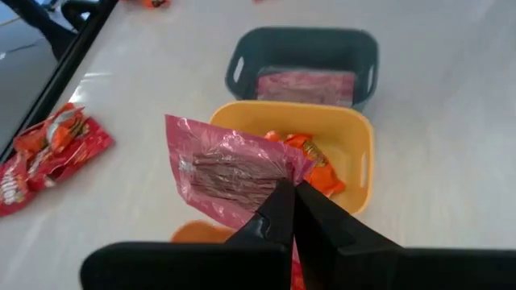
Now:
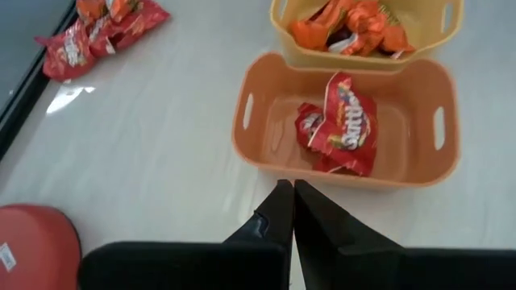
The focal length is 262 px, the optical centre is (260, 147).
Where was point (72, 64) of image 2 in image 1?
[8, 202]
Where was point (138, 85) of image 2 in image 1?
[77, 222]
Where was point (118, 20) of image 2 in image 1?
[59, 151]
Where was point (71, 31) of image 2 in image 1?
[10, 164]
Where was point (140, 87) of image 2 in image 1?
[79, 224]
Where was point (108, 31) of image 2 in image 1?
[48, 164]
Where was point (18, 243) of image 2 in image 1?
out of view
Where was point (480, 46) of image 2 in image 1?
[406, 180]
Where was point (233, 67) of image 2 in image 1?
[172, 202]
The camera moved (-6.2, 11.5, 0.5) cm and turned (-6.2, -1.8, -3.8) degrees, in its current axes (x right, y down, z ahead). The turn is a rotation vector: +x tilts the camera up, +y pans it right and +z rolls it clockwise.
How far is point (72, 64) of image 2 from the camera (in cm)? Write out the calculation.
Match in image 1: (8, 202)
Lens distortion: small
Corrected for the turn = (8, 202) rotated by (6.2, 1.8, 3.8) degrees = (24, 156)
Shift in y = 156 - 64 = 92 px
Pixels from centre = 156 - 147 = 9 px
Depth = (focal length * move down - pixels from centre * move ahead) / shift = (262 * 11.5 - 9 * 0.5) / 92 = (3013 - 4.5) / 92 = 3008.5 / 92 = 32.7 cm
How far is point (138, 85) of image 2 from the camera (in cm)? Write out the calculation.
Match in image 1: (77, 222)
Lens distortion: small
Corrected for the turn = (77, 222) rotated by (6.2, 1.8, 3.8) degrees = (89, 180)
Shift in y = 180 - 85 = 95 px
Pixels from centre = 180 - 147 = 33 px
Depth = (focal length * move down - pixels from centre * move ahead) / shift = (262 * 11.5 - 33 * 0.5) / 95 = (3013 - 16.5) / 95 = 2996.5 / 95 = 31.5 cm
